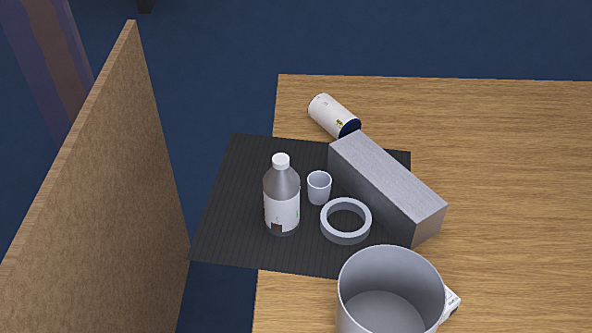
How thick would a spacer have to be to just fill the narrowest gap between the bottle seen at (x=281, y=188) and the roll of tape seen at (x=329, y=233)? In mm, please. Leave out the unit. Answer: 40
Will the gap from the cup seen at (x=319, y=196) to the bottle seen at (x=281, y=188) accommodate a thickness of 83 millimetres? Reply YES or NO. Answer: NO
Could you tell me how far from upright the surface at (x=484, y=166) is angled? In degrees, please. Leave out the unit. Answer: 90
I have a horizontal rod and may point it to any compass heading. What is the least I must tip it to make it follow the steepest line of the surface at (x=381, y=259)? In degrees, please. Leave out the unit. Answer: 89
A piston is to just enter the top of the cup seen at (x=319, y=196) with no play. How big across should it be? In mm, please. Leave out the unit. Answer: 44
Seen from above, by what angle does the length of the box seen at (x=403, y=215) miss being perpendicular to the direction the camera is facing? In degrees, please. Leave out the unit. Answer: 55
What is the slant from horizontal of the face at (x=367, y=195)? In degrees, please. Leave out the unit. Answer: 90
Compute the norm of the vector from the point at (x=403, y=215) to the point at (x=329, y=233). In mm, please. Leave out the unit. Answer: 141
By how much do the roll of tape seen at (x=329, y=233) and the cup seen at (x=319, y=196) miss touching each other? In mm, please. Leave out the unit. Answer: 14
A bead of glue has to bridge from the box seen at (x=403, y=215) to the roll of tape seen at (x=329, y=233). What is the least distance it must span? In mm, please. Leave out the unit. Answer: 7
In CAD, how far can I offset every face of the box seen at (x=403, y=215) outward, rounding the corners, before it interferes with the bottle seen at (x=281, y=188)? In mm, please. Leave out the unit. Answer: 121
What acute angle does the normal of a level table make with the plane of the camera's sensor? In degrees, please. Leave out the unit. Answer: 46
